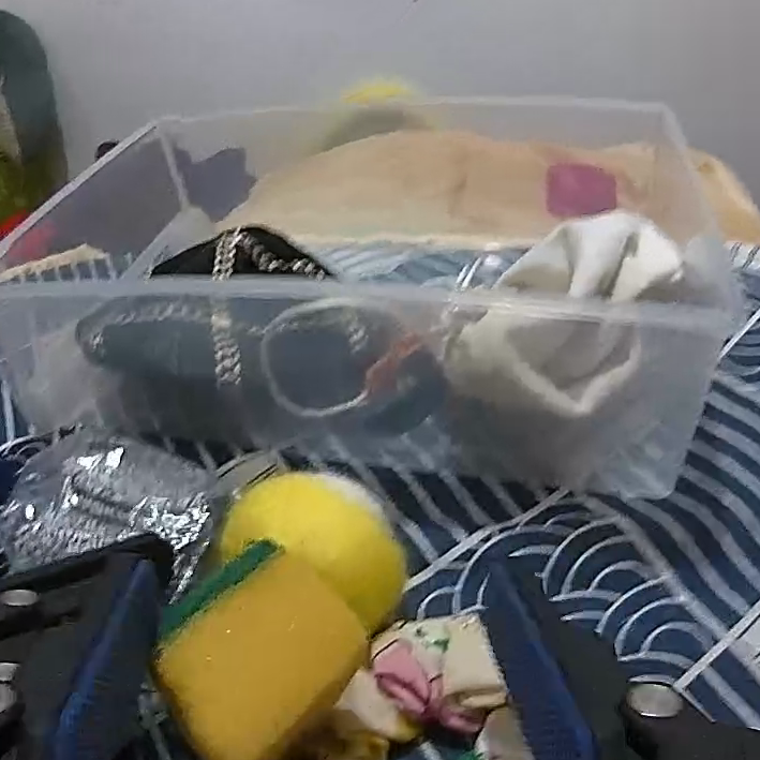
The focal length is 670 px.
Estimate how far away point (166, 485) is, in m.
0.193
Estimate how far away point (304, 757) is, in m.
0.140
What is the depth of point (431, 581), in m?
0.187
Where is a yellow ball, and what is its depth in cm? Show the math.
Location: (319, 518)
Opposite edges: (237, 497), (405, 577)
Size in the image = sqrt((405 - 237)**2 + (577 - 497)**2) = 186 px
Real size ~ 4.9 cm
Distance = focal length * real size / size in the image = 670 * 4.9 / 186 = 17.7 cm
